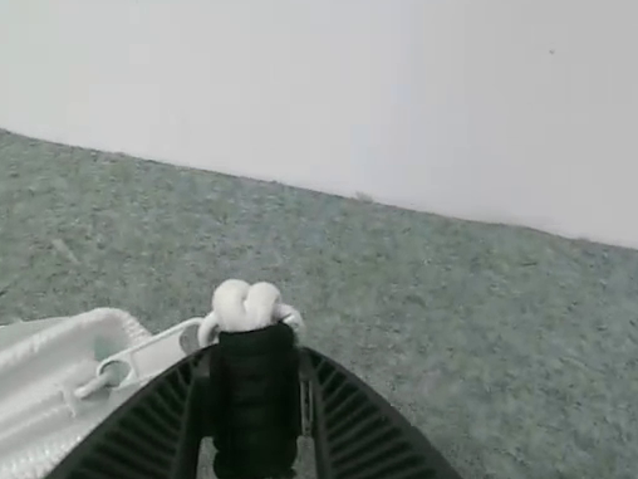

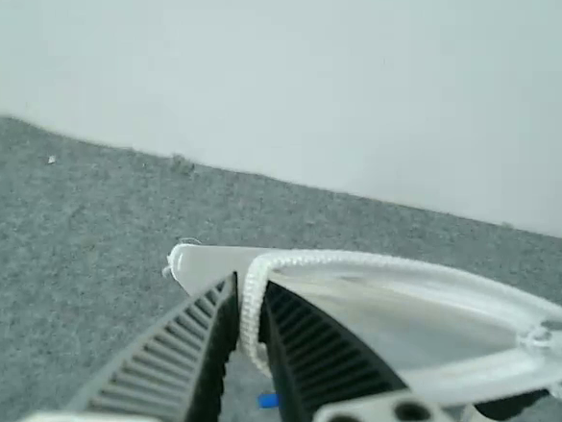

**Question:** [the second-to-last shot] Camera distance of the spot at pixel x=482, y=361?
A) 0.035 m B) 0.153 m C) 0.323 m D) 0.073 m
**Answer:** C

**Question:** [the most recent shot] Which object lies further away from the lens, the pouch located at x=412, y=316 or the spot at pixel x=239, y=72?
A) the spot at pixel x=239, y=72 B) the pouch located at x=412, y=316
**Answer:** A

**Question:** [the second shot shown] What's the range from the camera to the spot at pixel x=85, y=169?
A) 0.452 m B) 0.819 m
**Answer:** A

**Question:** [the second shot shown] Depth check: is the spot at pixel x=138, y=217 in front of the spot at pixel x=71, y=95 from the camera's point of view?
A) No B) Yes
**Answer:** B

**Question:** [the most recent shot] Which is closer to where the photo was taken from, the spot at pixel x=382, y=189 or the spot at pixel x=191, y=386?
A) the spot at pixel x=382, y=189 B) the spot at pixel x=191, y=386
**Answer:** B

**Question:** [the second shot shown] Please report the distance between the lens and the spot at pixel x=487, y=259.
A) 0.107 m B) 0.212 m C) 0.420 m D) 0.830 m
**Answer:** C

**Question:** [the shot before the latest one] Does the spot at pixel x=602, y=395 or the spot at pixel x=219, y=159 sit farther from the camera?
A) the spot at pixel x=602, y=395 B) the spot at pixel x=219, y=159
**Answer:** B

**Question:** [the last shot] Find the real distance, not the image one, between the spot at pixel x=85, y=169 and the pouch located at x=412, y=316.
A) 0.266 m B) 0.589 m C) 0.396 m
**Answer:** C

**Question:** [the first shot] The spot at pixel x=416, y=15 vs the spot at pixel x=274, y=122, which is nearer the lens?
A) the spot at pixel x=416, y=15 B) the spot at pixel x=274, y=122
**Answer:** A

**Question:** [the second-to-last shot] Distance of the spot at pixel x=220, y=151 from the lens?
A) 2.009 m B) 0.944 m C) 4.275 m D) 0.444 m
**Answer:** D

